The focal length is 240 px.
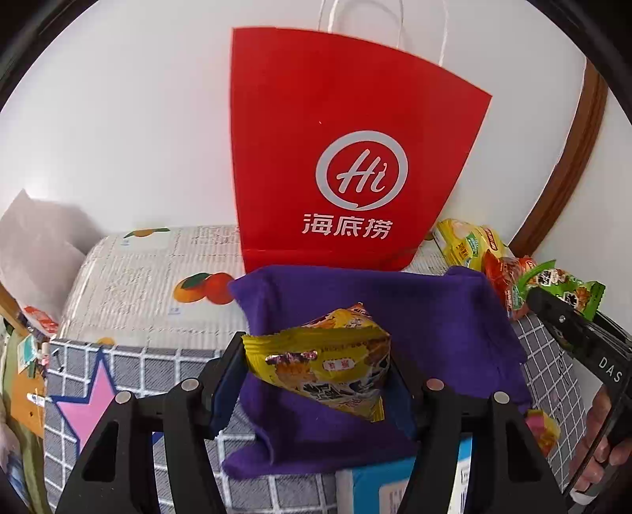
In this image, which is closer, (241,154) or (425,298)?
(241,154)

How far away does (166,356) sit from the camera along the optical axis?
212 mm

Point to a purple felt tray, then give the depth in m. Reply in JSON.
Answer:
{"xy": [442, 316], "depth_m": 0.290}

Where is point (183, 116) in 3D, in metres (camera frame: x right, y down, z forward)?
(-0.157, -0.194, 0.219)

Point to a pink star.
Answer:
(89, 399)

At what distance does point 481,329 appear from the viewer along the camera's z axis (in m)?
0.281

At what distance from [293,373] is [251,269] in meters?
0.212

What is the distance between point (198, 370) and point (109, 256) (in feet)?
0.818

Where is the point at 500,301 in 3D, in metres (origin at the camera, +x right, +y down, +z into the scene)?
(0.283, 0.040, 0.283)

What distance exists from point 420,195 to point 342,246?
0.103 m

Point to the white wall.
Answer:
[118,118]

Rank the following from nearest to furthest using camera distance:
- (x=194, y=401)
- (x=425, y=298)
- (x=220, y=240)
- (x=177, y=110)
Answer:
(x=194, y=401), (x=177, y=110), (x=425, y=298), (x=220, y=240)

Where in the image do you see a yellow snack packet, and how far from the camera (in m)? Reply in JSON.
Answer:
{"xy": [320, 367], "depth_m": 0.084}

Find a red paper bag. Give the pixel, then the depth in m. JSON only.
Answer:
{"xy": [336, 118], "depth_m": 0.155}

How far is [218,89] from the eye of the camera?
205 millimetres

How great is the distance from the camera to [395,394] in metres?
0.080

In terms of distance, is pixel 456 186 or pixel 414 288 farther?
pixel 456 186

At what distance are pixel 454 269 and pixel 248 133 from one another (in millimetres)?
331

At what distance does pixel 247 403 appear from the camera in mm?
172

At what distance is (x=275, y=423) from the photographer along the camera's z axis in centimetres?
17.8

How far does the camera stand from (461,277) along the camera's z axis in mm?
305

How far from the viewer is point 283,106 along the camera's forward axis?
5.66 inches
